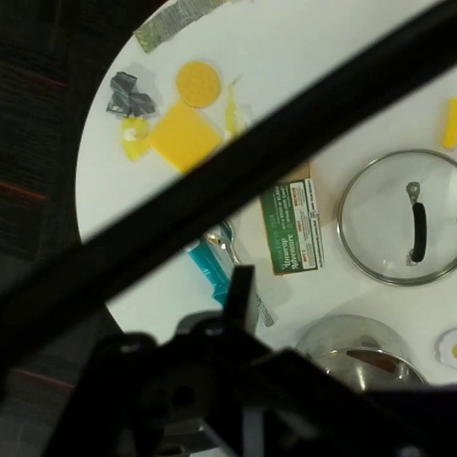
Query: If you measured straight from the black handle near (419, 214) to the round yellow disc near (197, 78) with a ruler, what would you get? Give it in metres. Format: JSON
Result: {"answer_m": 0.279}
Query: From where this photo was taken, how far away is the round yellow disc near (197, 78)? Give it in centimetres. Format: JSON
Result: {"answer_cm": 50.3}
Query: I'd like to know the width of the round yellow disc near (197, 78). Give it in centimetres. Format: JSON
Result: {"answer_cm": 4.8}
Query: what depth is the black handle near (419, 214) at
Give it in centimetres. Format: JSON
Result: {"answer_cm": 48.6}
